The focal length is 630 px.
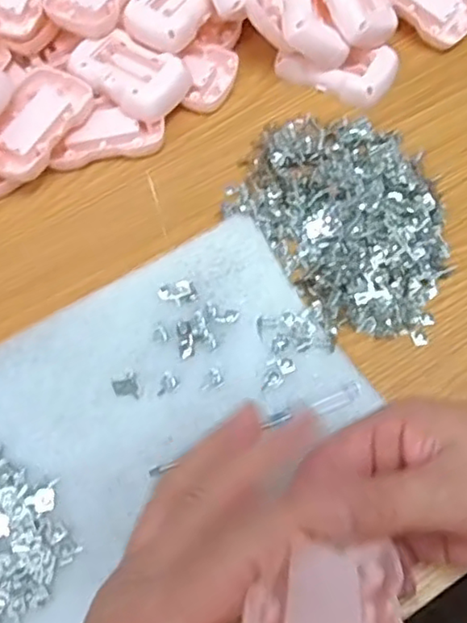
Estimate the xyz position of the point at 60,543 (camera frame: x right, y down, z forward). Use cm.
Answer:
(-9.0, 12.0, 33.6)

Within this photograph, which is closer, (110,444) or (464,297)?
(110,444)

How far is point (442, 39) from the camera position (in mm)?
472

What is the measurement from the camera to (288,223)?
0.407m

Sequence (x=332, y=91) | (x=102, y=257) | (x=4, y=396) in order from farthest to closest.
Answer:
1. (x=332, y=91)
2. (x=102, y=257)
3. (x=4, y=396)

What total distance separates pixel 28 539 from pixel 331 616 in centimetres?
18.7

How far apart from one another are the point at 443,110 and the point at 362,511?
321 mm

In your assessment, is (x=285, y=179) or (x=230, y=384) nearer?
(x=230, y=384)

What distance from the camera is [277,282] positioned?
390 millimetres

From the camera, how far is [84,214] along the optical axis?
0.431m

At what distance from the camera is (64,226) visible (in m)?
0.429

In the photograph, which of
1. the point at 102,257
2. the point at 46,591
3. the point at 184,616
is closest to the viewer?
the point at 184,616

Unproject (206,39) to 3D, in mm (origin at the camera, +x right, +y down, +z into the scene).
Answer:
(-22, -214, 482)

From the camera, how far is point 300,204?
408mm

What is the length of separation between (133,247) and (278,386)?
139 mm

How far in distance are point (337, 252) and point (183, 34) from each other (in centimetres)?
20.0

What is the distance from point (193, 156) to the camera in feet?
1.458

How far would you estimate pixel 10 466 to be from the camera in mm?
353

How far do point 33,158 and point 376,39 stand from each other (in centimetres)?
25.9

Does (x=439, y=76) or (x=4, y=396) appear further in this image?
(x=439, y=76)

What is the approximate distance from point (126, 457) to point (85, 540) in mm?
46

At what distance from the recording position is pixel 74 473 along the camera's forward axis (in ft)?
1.149

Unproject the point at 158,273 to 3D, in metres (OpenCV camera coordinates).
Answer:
(-0.047, -0.024, 0.396)
